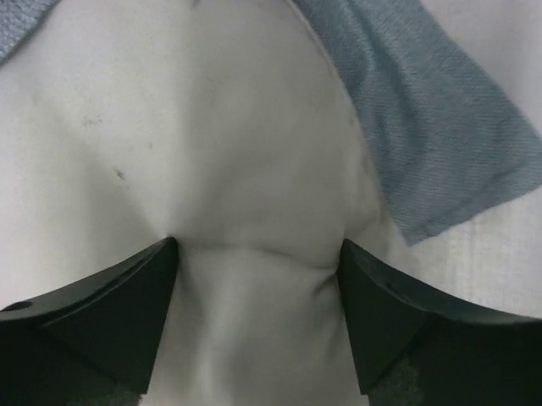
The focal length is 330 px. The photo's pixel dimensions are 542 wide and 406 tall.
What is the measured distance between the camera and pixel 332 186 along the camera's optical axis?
15.6 centimetres

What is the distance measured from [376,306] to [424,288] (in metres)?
0.01

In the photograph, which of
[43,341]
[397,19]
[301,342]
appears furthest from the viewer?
[397,19]

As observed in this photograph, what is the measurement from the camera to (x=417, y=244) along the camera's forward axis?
0.23 metres

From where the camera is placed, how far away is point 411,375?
7.2cm

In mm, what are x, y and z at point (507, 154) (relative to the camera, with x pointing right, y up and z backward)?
(153, 34, -211)

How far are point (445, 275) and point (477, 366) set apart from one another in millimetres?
203

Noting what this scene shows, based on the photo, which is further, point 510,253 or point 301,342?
point 510,253

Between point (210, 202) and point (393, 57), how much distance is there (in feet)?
0.54

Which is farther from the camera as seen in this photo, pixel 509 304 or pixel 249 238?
pixel 509 304

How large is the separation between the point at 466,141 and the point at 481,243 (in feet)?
0.23

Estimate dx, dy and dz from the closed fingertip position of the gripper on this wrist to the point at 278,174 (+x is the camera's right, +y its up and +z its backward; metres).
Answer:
(0.009, 0.032, 0.000)

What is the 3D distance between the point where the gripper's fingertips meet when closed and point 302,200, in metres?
0.03

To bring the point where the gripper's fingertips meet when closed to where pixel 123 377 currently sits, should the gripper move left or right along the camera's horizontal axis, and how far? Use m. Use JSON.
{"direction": "left", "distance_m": 0.037}

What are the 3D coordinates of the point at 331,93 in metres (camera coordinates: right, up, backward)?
(0.030, 0.055, -0.162)

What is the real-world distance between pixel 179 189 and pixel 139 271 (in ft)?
0.18

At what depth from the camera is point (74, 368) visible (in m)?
0.07

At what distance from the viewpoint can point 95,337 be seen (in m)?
0.08

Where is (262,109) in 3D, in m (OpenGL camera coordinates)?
(-0.003, 0.044, -0.151)

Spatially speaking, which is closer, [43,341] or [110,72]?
[43,341]

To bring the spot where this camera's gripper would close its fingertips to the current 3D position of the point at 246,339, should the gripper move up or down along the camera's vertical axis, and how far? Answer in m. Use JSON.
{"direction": "down", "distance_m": 0.039}

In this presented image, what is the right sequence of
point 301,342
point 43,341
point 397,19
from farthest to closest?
point 397,19 → point 301,342 → point 43,341

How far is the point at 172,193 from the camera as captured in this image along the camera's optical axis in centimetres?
15.4

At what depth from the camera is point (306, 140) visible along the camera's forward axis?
154 mm

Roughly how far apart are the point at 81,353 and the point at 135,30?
15.7 centimetres

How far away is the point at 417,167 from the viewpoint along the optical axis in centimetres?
22.8

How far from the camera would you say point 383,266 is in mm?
106
